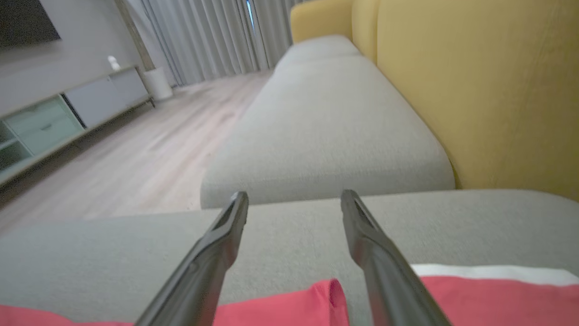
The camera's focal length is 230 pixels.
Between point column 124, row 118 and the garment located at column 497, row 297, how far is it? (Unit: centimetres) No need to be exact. Roughly 329 centimetres in a straight line.
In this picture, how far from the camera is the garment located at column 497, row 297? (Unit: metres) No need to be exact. I'd estimate 0.15 metres.
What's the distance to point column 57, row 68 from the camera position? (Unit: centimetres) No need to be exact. The depth is 204 centimetres.
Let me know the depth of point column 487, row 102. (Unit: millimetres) 369 millimetres, roughly.
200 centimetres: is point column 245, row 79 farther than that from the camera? yes
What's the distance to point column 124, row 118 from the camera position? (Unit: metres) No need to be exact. About 2.67 metres from the camera.
